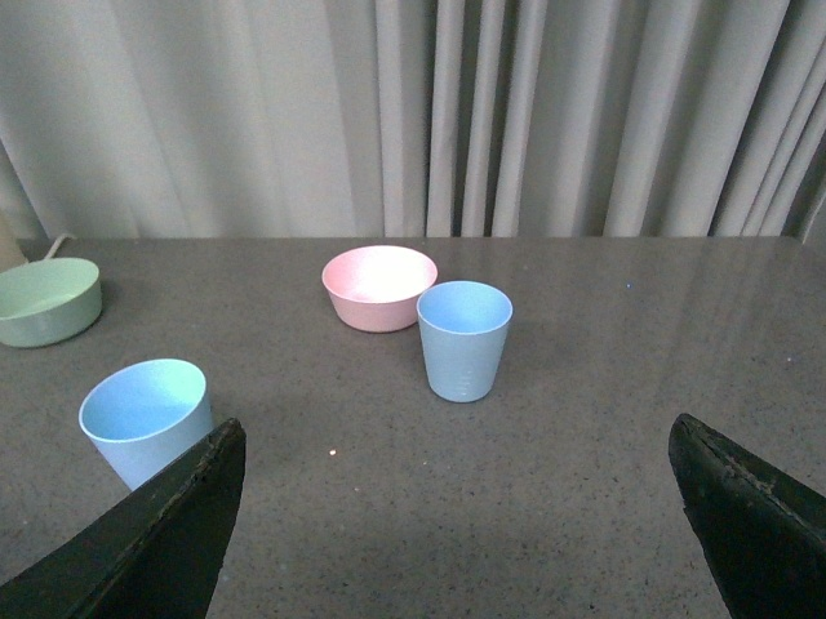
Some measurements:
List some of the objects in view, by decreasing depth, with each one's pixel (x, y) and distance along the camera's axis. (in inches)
1. pink bowl: [377, 289]; 22.9 in
2. light green bowl: [50, 301]; 22.1 in
3. light blue cup: [463, 325]; 18.0 in
4. light blue cup: [142, 417]; 14.2 in

